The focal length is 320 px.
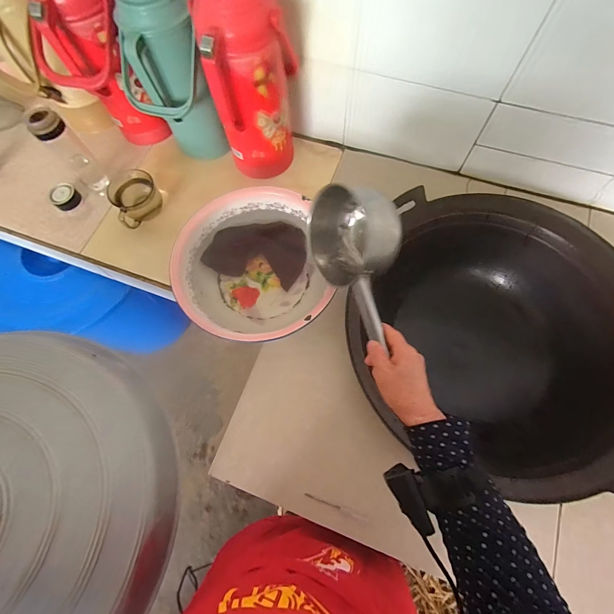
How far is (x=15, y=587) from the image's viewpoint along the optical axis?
37.1 centimetres

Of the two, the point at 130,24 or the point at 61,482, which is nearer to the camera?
the point at 61,482

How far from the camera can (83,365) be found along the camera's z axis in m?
0.504

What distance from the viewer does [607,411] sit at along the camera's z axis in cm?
61.5

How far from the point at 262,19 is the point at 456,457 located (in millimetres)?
756

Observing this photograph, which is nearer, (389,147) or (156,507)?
(156,507)

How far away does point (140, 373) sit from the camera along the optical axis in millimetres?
1307

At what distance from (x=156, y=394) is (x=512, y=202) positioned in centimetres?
136.2

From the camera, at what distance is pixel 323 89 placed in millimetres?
720

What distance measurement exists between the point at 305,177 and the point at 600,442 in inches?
33.17

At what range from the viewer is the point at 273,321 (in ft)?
2.179

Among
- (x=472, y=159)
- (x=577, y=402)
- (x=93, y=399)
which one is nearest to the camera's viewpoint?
(x=93, y=399)

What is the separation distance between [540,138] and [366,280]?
21.60 inches

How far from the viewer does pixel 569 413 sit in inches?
26.28

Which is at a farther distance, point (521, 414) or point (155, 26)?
point (521, 414)

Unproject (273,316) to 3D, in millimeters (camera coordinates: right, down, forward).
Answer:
(-72, 20, 668)

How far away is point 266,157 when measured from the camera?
77.0cm

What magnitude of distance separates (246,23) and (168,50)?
179 millimetres

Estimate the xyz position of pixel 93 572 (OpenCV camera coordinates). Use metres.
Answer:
(-0.271, 0.336, 0.400)

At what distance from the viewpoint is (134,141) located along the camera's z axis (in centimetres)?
85.8

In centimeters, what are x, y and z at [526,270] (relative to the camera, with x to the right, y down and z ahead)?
(53.4, -8.8, 76.9)

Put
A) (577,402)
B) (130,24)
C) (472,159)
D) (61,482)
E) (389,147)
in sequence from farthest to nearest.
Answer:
1. (389,147)
2. (472,159)
3. (577,402)
4. (130,24)
5. (61,482)

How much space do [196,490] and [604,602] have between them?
3.918 feet
